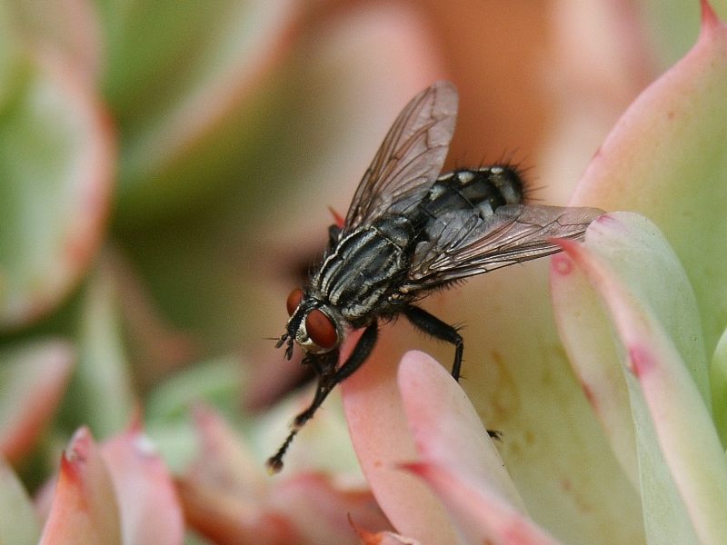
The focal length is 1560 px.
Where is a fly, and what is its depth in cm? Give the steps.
Location: (412, 245)
Endpoints: (267, 466), (488, 166)
Span in the image = sqrt((488 - 267)**2 + (466 - 166)**2) = 373 px
Real span ~ 1.8 cm
Distance from the camera = focal length * real span / span in the image = 1560 * 1.8 / 373 = 7.5 cm
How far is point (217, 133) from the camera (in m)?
0.100
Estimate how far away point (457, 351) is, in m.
0.064
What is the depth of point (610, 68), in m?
0.095
